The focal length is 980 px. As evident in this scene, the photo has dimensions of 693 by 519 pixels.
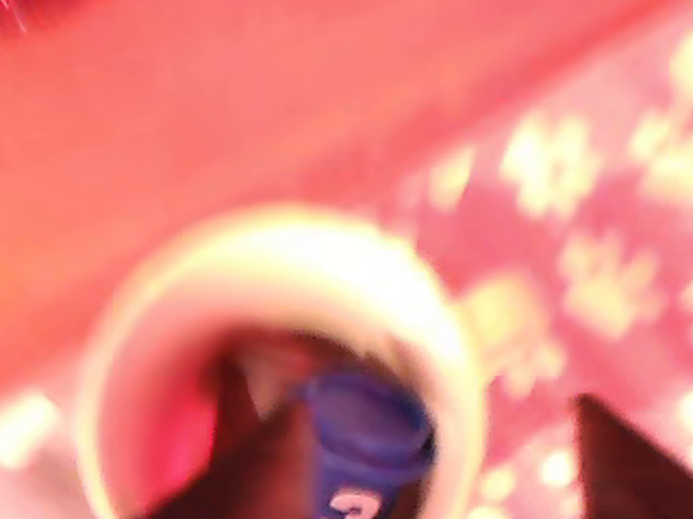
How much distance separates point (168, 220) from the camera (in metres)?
0.318

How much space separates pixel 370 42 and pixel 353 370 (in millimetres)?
144

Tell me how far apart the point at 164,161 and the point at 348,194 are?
62 millimetres

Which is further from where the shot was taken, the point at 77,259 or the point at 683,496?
the point at 77,259

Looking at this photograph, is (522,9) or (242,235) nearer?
(242,235)

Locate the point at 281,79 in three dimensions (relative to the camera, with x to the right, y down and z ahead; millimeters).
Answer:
(-23, -63, 341)

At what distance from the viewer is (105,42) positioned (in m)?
0.342

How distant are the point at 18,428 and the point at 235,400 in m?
0.064

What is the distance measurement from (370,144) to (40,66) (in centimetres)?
11.5

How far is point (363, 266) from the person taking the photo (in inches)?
9.17

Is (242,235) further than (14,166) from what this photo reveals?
No

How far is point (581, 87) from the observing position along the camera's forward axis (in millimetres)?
342

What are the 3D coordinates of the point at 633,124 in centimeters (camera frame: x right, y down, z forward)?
(10.1, -4.7, 33.8)

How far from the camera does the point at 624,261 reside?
0.319 m

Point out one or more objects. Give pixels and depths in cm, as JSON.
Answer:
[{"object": "coffee cup", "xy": [142, 376], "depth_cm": 23.1}, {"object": "blue coffee capsule", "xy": [355, 474], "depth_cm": 23.1}]

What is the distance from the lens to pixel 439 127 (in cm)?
33.7

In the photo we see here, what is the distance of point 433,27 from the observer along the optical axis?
0.353m

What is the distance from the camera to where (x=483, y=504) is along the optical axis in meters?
0.289
